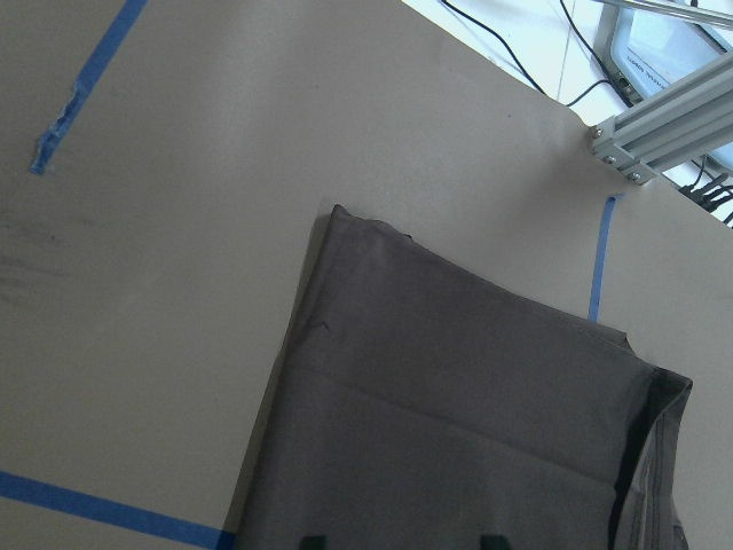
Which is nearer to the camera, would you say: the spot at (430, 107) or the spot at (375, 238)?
The spot at (375, 238).
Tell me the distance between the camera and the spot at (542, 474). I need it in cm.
37.9cm.
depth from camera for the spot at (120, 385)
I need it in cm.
27.5cm.
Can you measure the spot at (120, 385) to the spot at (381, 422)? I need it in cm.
15.2cm.
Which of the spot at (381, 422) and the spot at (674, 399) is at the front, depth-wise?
The spot at (381, 422).
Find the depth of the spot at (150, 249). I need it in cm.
29.7cm.
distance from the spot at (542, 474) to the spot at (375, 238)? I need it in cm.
20.6cm.
